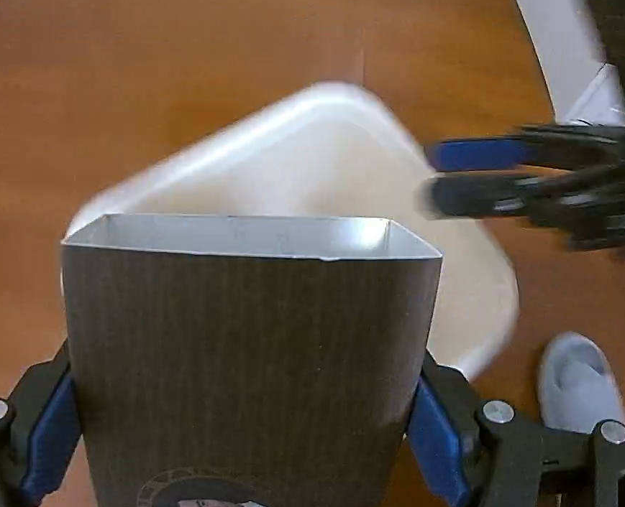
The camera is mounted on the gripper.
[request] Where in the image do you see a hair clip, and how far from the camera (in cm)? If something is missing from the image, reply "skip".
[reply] skip
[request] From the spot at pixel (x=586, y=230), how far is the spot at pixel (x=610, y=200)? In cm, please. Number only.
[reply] 1.8
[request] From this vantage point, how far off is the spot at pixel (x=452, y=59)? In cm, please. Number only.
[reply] 72.9
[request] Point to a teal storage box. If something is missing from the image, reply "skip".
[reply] skip
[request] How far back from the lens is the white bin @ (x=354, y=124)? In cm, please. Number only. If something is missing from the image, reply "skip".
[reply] 35.0
